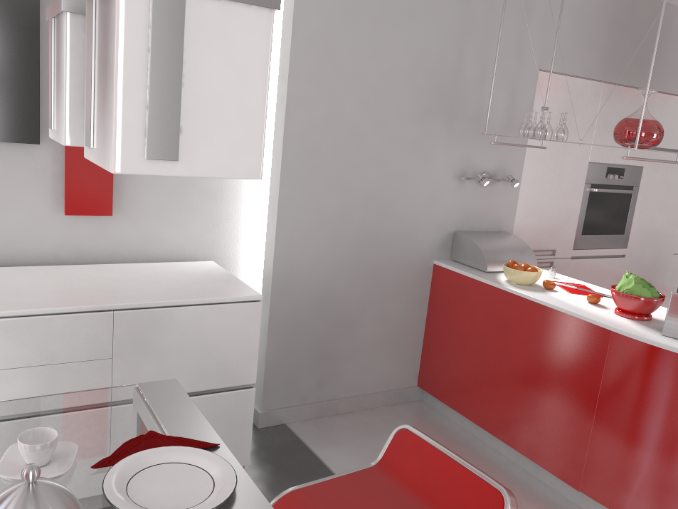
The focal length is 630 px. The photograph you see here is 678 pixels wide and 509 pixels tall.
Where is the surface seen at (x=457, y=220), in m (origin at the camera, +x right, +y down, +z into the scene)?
(0.69, -0.20, 3.72)

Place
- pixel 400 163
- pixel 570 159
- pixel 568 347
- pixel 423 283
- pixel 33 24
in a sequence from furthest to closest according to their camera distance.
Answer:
pixel 570 159
pixel 423 283
pixel 400 163
pixel 568 347
pixel 33 24

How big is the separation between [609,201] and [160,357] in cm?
332

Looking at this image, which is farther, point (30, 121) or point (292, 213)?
point (292, 213)

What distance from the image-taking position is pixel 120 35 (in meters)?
0.36

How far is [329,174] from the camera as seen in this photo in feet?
10.5

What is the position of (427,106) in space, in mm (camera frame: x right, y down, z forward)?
(481, -801, 3426)

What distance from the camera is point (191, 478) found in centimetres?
107

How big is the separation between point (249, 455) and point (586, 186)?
2.86 metres

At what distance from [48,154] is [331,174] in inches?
51.8

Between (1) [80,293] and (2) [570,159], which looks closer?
(1) [80,293]

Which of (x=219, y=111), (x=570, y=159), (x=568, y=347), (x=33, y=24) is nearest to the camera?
(x=219, y=111)

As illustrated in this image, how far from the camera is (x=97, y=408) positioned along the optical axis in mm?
1280

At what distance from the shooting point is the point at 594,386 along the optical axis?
9.15 ft

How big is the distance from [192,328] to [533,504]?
5.72ft

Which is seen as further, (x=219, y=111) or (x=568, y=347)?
(x=568, y=347)

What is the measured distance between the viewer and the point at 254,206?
3264 mm

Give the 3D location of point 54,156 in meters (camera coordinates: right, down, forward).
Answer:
(-1.23, -0.42, 2.73)

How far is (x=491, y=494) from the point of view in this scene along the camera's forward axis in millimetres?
1429

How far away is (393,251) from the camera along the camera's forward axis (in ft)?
11.6

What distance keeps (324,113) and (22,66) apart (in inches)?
52.7

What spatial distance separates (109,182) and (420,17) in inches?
69.5

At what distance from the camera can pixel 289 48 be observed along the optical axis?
2.96 m
